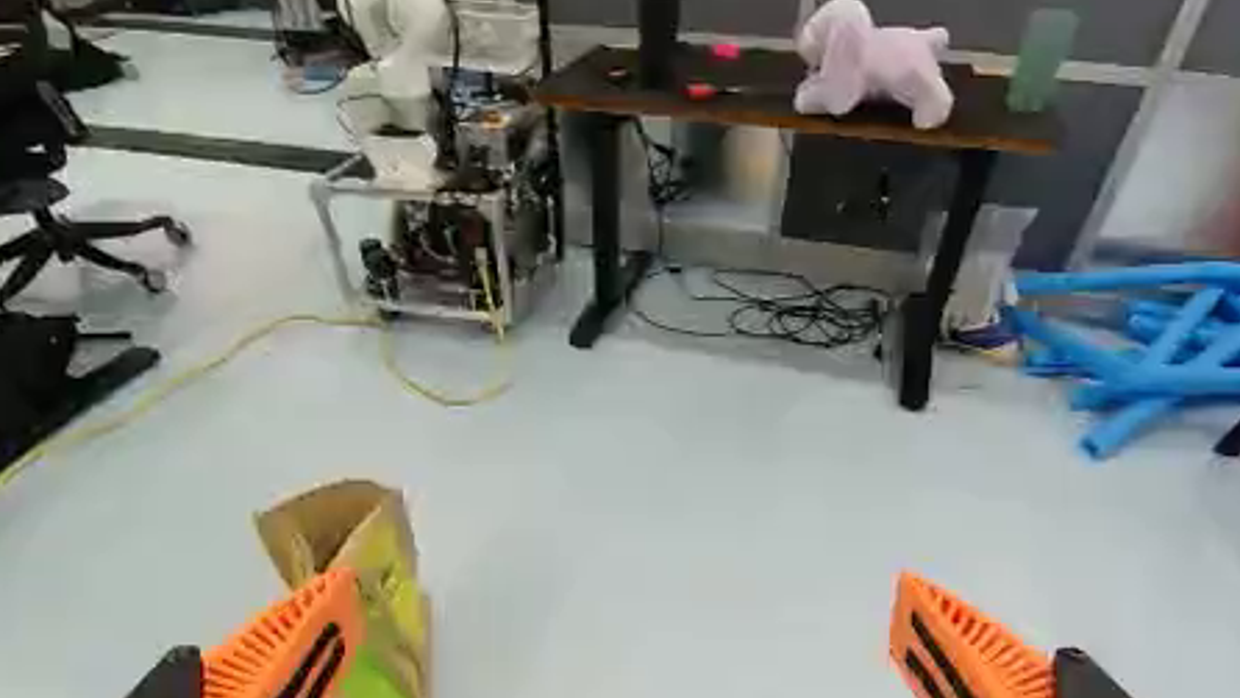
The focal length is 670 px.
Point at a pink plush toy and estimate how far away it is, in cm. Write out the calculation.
Pixel: (871, 65)
Endpoints: (797, 50), (940, 69)
Span in the image = √((940 − 797)² + (69 − 50)²) = 144 px
Actual span ≈ 26.6 cm
Depth = focal length × actual span / span in the image = 670 × 26.6 / 144 = 123.8 cm
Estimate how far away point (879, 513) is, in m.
1.37
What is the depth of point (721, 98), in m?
1.39
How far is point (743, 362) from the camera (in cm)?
177.7
